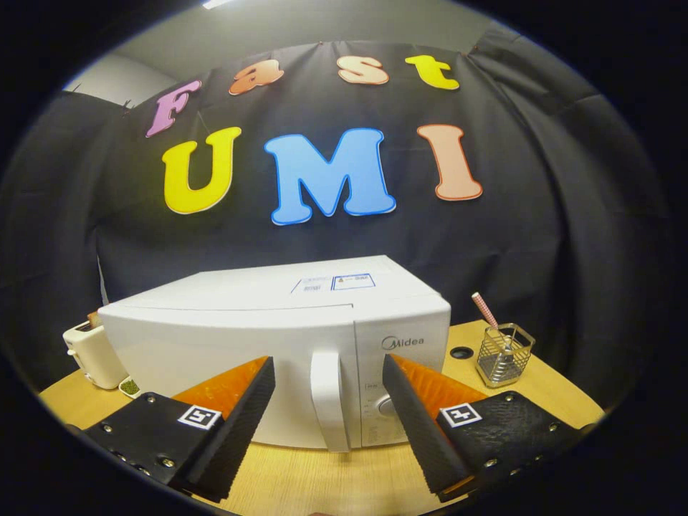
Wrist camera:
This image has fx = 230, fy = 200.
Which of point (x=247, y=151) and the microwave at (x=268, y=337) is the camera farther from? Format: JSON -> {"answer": "point (x=247, y=151)"}
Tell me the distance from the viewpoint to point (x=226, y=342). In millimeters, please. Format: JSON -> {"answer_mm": 150}
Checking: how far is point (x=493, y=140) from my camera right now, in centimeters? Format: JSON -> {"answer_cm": 52.7}
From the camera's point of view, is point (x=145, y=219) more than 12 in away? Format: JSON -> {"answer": true}
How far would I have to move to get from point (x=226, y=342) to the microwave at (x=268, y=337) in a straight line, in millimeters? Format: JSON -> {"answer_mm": 37}
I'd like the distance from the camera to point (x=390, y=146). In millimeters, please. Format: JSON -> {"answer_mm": 571}
